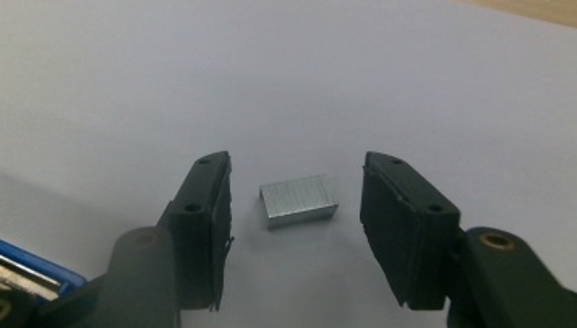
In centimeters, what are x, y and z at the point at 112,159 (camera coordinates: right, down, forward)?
(-6.4, -0.1, 12.4)

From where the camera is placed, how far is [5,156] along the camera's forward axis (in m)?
0.120

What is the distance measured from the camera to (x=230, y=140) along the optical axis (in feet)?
0.444

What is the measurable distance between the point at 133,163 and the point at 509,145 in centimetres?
14.9

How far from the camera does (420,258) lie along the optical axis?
0.069 m

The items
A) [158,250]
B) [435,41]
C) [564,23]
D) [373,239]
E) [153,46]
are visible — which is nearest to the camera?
[158,250]

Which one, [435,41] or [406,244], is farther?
[435,41]

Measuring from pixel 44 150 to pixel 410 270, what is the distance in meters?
0.128

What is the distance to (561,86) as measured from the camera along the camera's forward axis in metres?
0.173

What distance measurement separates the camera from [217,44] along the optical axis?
0.165 m

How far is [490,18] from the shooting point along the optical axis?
19.9 cm

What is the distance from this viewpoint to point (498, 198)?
0.134m

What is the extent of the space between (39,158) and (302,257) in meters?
0.100

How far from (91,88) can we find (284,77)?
83mm

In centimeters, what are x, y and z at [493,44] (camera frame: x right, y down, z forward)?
(10.5, -6.2, 18.7)

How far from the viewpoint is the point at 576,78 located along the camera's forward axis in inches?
6.99

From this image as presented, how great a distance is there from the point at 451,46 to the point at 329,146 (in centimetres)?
9.6

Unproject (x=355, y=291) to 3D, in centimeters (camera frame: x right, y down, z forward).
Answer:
(2.0, 3.9, 10.9)

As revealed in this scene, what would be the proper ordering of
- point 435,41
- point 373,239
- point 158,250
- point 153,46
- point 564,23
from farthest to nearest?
point 564,23 > point 435,41 > point 153,46 > point 373,239 > point 158,250

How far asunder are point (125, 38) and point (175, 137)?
6.6 centimetres

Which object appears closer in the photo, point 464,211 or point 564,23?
point 464,211

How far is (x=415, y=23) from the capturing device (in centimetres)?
19.0

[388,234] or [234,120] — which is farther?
[234,120]
